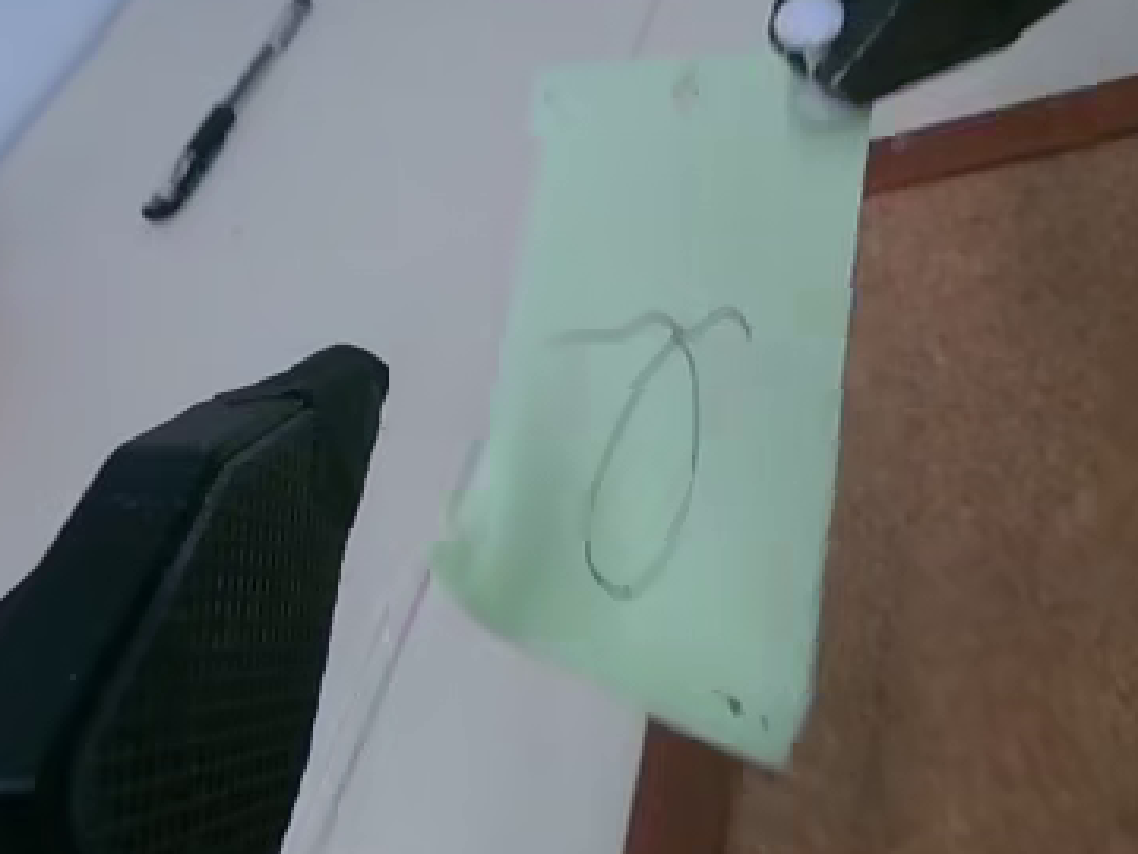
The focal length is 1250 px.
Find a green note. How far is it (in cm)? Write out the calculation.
Pixel: (668, 400)
Edges: (616, 692), (688, 61)
Size in pixels = √((688 - 616)² + (692 - 61)²) = 635 px
Real size ≈ 6.9 cm
Distance from the camera = focal length × real size / size in pixels = 1250 × 6.9 / 635 = 13.6 cm
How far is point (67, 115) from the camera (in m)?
0.643
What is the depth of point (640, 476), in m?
0.137
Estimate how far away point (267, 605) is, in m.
0.078
